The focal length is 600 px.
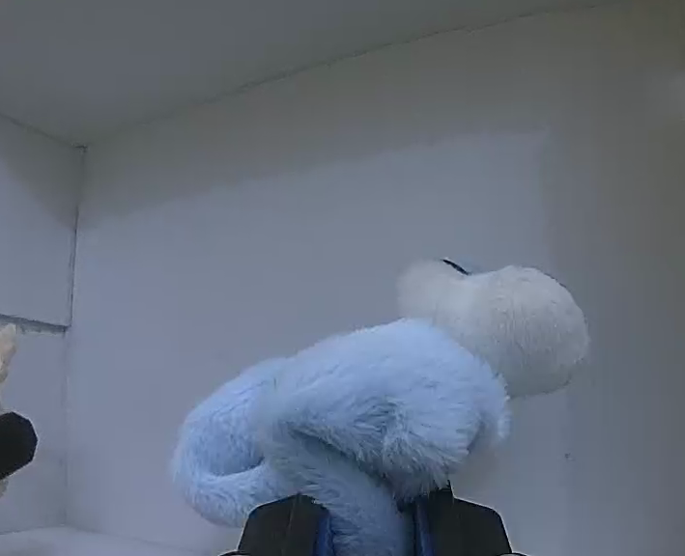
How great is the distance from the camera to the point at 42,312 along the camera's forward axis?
0.288 meters

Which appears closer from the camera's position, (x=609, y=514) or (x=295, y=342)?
(x=609, y=514)

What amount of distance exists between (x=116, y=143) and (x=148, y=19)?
109 mm

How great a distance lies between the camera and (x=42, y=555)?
0.220m

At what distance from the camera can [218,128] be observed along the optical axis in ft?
0.900

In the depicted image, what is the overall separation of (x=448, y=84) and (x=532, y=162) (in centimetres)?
4.8

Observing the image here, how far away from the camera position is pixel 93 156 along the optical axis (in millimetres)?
319

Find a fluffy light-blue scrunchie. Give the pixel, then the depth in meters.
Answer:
[372,402], 0.093 meters

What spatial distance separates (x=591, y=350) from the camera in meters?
0.179

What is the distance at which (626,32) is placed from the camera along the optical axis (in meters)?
0.191

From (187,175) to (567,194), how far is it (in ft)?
0.576

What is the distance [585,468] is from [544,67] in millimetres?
145

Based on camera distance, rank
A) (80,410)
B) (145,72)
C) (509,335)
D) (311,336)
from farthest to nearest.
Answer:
1. (80,410)
2. (145,72)
3. (311,336)
4. (509,335)

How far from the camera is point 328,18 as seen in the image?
222 millimetres

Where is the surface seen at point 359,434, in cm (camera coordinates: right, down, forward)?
(0.3, 2.5, 9.2)

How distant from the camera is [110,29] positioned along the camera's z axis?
8.72 inches

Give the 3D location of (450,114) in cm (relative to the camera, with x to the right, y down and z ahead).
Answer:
(4.1, -6.3, 21.9)

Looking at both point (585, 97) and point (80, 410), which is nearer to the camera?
point (585, 97)
